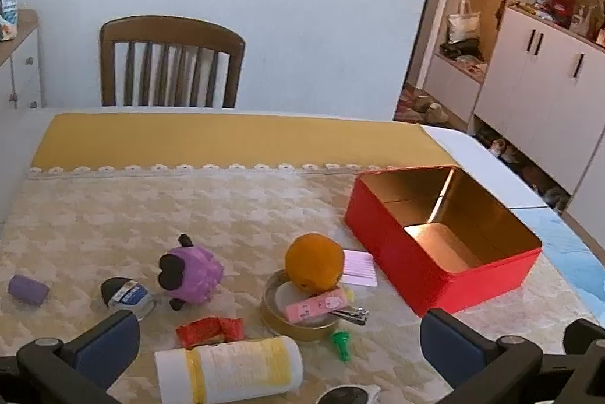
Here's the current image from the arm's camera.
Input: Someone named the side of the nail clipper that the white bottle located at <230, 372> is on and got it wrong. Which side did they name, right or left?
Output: right
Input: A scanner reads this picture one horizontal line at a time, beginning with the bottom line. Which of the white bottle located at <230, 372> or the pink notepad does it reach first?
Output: the white bottle
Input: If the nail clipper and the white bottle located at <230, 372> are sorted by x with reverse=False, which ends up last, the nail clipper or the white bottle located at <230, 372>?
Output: the nail clipper
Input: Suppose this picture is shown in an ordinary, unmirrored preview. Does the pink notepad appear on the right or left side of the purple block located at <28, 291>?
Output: right
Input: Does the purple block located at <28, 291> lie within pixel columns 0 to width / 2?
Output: yes
